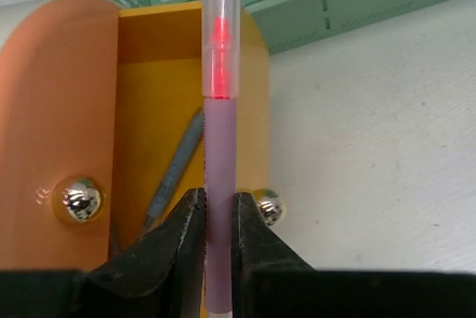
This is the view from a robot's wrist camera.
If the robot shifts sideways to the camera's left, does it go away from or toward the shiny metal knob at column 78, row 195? Toward.
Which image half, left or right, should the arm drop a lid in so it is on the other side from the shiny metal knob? Right.
